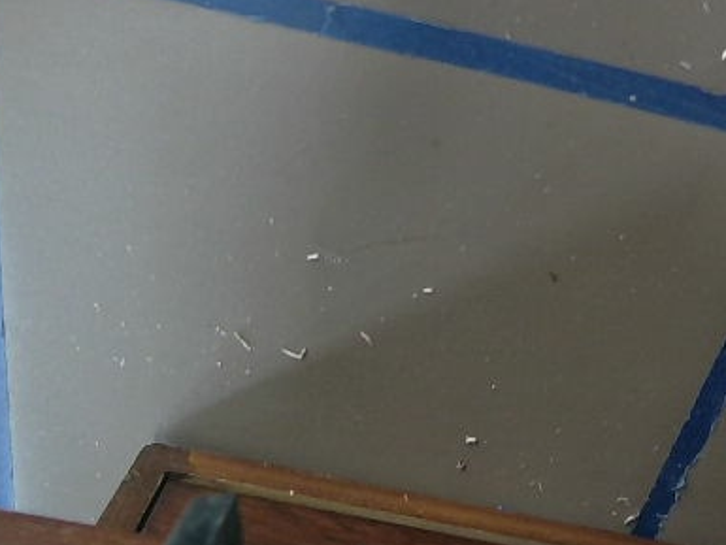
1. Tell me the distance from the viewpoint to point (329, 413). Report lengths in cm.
~30.4 cm
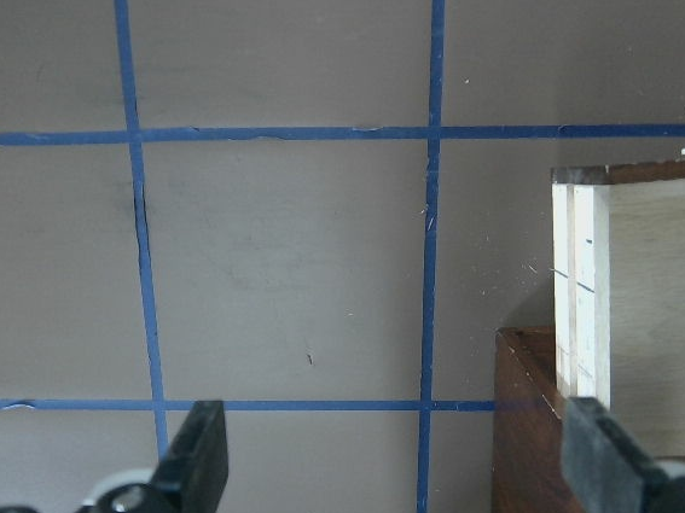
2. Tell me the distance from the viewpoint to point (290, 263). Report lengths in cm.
~47.1 cm
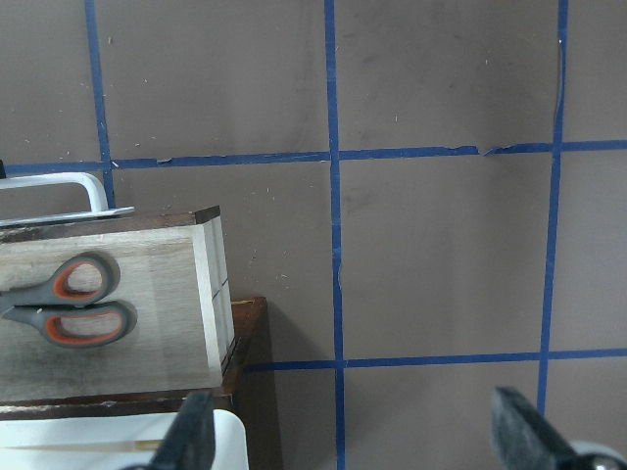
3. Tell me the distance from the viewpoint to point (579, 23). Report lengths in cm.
~46.2 cm
